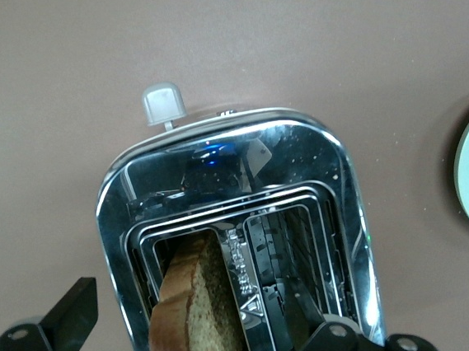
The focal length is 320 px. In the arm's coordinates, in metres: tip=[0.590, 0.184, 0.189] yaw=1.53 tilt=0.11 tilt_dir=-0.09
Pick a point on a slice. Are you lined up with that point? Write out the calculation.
Slice: at (195, 324)
Going straight down, the gripper lands at: (193, 267)
Gap right in the image ≈ 0.002 m
Gap up in the image ≈ -0.018 m
Image right, in the arm's axes = (cos(yaw), sin(yaw)) = (cos(1.53), sin(1.53)) = (0.041, 0.999)
Image up, in the arm's axes = (-sin(yaw), cos(yaw)) = (-0.999, 0.041)
Move = gap right * image right + gap up * image up = 0.002 * (0.041, 0.999) + (-0.018) * (-0.999, 0.041) = (0.018, 0.001) m
Goal = tip + move = (0.590, 0.184) + (0.018, 0.001) = (0.608, 0.185) m
Distance to move = sqrt(0.018^2 + 0.001^2) = 0.018 m
Lined up (within 0.02 m)? 0.018 < 0.02, so yes
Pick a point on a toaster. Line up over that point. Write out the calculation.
Toaster: at (263, 178)
Going straight down, the gripper lands at: (193, 267)
Gap right in the image ≈ 0.039 m
Gap up in the image ≈ 0.052 m
Image right, in the arm's axes = (cos(yaw), sin(yaw)) = (cos(1.53), sin(1.53)) = (0.041, 0.999)
Image up, in the arm's axes = (-sin(yaw), cos(yaw)) = (-0.999, 0.041)
Move = gap right * image right + gap up * image up = 0.039 * (0.041, 0.999) + 0.052 * (-0.999, 0.041) = (-0.050, 0.041) m
Goal = tip + move = (0.590, 0.184) + (-0.050, 0.041) = (0.540, 0.225) m
Distance to move = sqrt((-0.050)^2 + 0.041^2) = 0.065 m
Lined up to begin with (within 0.02 m)? 0.065 >= 0.02, so no
